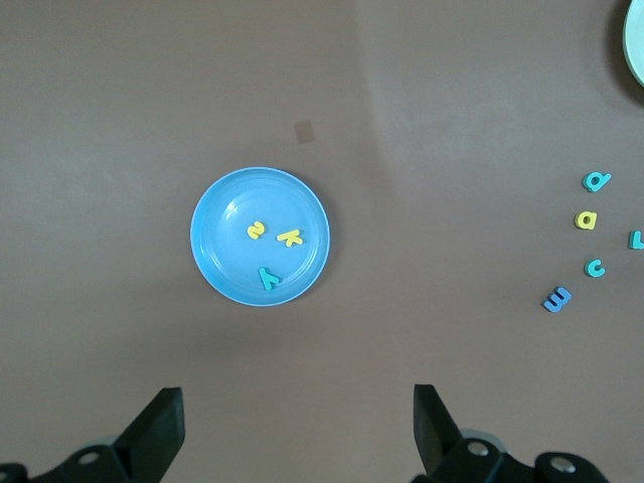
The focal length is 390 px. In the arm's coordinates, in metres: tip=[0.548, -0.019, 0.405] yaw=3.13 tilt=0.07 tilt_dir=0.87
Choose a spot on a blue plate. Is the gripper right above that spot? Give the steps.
Blue plate: pixel (216, 272)
Going straight down, the gripper lands at: (331, 248)
Offset right in the picture ≈ -0.168 m
Offset up in the picture ≈ -0.032 m
Picture right, in the arm's axes = (cos(yaw), sin(yaw)) = (cos(3.13), sin(3.13)) = (-1.000, 0.012)
Picture up, in the arm's axes = (-sin(yaw), cos(yaw)) = (-0.012, -1.000)
Move = offset right × picture right + offset up × picture up = -0.168 × (-1.000, 0.012) + (-0.032) × (-0.012, -1.000) = (0.168, 0.030) m
New position = tip + move = (0.548, -0.019) + (0.168, 0.030) = (0.716, 0.011) m
Distance to move = √(0.168² + 0.030²) = 0.171 m
Lined up (within 0.02 m)? 0.171 ≥ 0.02, so no
